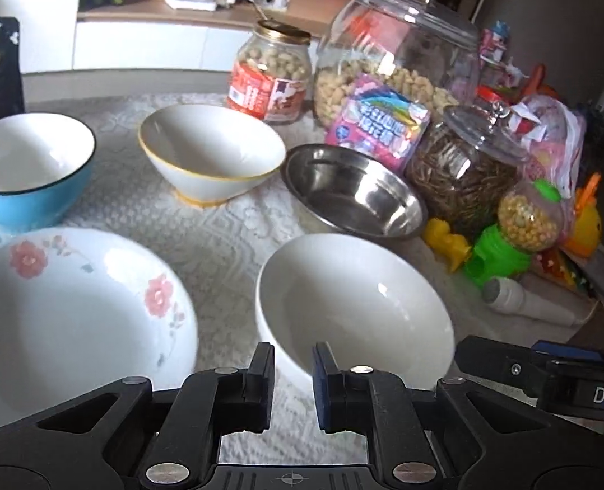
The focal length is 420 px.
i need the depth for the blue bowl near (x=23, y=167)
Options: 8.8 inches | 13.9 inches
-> 13.9 inches
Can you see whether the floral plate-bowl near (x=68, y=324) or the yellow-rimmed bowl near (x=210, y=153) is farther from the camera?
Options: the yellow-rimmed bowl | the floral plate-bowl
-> the yellow-rimmed bowl
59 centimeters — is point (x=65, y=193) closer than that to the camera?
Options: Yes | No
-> Yes
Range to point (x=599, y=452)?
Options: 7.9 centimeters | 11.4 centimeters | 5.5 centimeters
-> 5.5 centimeters
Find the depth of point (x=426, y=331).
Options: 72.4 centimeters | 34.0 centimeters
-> 34.0 centimeters
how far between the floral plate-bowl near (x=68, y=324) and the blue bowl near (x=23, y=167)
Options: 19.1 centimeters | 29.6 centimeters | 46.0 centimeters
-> 19.1 centimeters
